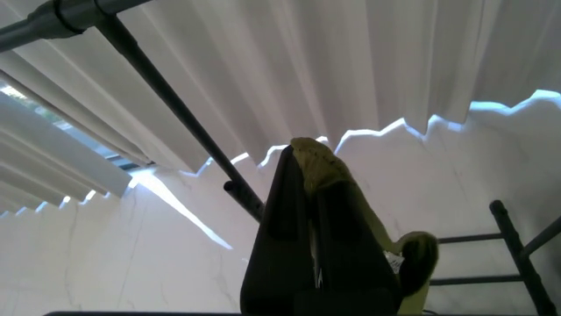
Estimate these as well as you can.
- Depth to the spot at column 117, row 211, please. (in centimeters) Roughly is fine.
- Depth: 166 centimeters.
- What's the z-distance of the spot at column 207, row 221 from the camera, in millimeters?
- 1441 millimeters or so.
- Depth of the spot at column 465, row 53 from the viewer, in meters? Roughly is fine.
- 1.03 meters or so.
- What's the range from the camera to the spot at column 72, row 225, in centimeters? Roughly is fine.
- It's 172 centimeters away.
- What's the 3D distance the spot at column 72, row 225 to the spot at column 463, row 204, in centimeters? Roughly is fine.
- It comes to 211 centimeters.
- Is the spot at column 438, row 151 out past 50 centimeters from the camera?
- Yes.
